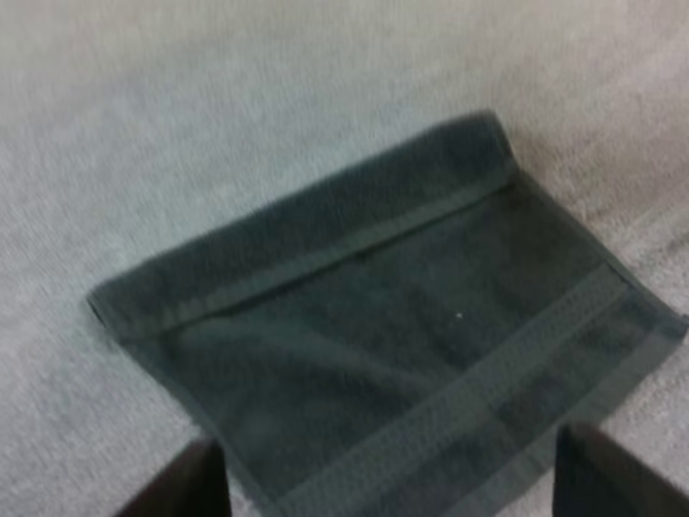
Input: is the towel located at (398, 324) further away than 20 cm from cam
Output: yes
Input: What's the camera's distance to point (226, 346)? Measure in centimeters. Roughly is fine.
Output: 37 cm
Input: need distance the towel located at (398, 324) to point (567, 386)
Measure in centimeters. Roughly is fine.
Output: 11 cm
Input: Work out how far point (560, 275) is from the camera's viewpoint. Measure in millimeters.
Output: 422 mm
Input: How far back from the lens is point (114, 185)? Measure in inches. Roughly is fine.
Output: 16 in
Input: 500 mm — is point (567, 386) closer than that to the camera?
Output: yes
